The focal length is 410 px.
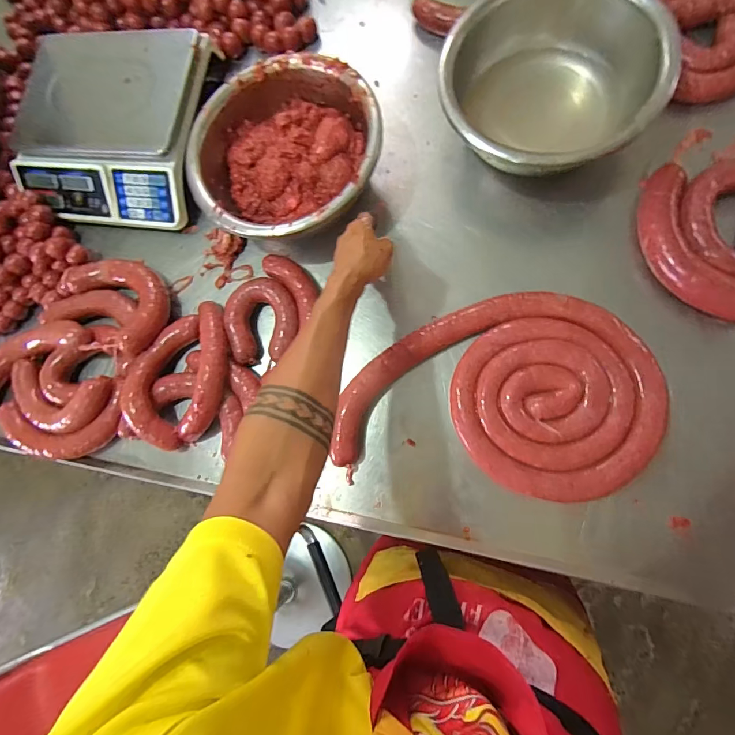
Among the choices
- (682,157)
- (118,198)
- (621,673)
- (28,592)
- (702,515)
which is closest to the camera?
(702,515)

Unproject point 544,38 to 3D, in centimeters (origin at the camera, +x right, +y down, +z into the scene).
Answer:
(23.4, -43.3, 54.2)

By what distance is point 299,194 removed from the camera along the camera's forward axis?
0.635 metres

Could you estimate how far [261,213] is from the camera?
65.8cm

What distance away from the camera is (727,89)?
1.875 ft

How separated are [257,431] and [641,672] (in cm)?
145.9

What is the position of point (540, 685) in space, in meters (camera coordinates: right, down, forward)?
(0.161, 0.296, 0.384)

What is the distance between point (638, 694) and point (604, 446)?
1.133 m

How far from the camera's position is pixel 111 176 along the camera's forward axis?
68.8 cm

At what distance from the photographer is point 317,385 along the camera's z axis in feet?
1.234

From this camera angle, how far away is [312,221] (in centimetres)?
57.1

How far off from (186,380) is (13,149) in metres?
0.555

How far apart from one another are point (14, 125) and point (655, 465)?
3.802 ft

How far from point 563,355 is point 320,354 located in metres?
0.334

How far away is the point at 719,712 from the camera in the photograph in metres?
1.115

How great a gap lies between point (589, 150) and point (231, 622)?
0.608 m

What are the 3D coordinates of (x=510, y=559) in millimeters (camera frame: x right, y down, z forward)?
(193, 258, 555)

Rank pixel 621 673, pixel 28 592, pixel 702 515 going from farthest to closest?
pixel 28 592, pixel 621 673, pixel 702 515

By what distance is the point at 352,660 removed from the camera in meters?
0.371

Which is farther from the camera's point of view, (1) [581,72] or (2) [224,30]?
(2) [224,30]

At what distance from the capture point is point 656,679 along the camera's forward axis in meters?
1.157

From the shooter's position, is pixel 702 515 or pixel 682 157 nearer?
pixel 702 515

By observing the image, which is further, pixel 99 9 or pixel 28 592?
pixel 28 592
